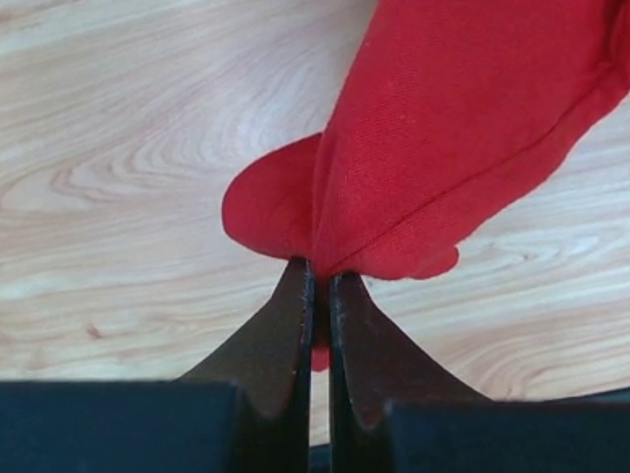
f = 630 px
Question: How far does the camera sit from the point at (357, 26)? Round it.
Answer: Approx. 0.28 m.

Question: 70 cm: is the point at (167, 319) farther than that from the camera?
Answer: No.

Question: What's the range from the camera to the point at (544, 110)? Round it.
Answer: Approx. 0.23 m.

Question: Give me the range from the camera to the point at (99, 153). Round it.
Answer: Approx. 0.31 m.

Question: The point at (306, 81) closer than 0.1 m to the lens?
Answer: No.

